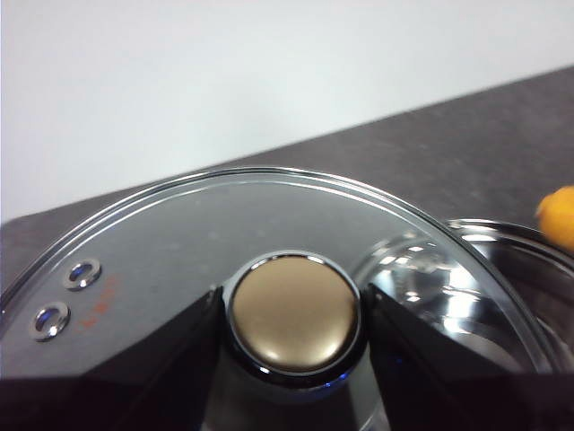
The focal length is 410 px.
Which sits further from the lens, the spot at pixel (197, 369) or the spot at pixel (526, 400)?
The spot at pixel (197, 369).
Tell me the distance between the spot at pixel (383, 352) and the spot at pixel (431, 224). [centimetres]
10.2 cm.
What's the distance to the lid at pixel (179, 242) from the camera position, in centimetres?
19.0 cm.
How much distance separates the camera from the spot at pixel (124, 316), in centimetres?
16.4 cm.
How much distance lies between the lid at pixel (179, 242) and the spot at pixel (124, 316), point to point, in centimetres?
4.1 cm.
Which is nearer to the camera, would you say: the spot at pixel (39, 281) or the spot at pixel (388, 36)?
The spot at pixel (39, 281).
